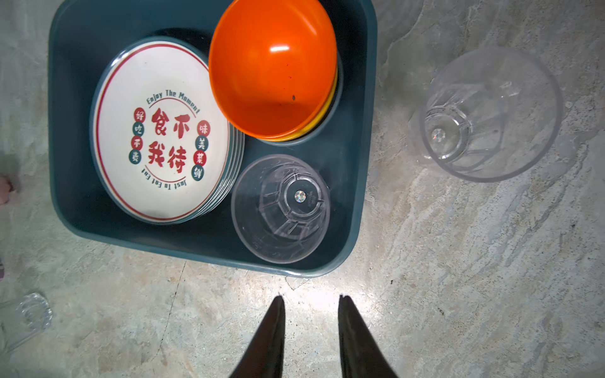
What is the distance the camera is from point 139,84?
261mm

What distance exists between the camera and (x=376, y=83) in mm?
239

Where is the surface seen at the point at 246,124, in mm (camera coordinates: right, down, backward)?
(-57, -51, -189)

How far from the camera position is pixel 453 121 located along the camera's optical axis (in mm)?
226

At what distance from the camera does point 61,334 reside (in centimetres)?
35.7

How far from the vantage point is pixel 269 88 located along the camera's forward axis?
21.3 cm

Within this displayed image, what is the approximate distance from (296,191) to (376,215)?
97mm

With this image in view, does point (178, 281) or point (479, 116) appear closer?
point (479, 116)

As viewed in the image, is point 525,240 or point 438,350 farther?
point 438,350

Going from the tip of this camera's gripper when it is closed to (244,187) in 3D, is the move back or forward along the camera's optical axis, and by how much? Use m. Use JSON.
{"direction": "forward", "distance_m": 0.091}

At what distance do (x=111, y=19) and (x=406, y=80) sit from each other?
0.339 m

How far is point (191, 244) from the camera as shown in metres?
0.229

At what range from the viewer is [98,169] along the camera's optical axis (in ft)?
0.866

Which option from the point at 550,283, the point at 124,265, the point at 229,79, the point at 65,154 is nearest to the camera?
the point at 229,79

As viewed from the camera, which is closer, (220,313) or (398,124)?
(398,124)

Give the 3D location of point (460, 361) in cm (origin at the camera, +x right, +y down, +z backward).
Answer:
(16.7, 18.5, -23.8)

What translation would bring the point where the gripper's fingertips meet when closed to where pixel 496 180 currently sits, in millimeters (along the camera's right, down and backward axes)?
(129, -54, -53)

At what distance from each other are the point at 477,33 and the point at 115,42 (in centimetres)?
41.8

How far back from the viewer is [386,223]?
245 millimetres

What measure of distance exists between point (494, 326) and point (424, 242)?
4.29 inches

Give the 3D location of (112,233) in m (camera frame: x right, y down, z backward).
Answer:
(-0.221, 0.050, -0.236)

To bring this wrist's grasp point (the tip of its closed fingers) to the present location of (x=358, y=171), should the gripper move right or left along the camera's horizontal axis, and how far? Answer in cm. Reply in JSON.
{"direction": "right", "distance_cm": 4.0}

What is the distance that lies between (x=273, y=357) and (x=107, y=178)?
315 mm

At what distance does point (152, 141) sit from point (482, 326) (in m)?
0.433

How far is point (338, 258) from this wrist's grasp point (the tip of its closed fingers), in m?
0.093

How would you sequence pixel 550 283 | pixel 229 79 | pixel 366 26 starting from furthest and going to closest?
pixel 550 283 > pixel 229 79 > pixel 366 26

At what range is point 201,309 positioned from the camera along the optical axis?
301 mm
